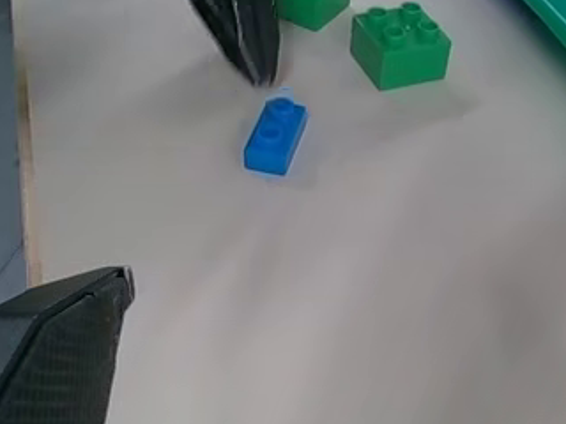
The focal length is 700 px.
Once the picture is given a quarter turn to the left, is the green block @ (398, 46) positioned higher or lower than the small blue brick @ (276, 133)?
Higher
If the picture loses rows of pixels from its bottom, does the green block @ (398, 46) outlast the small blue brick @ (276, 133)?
Yes
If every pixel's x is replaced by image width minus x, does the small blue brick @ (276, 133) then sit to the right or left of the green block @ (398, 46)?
Right
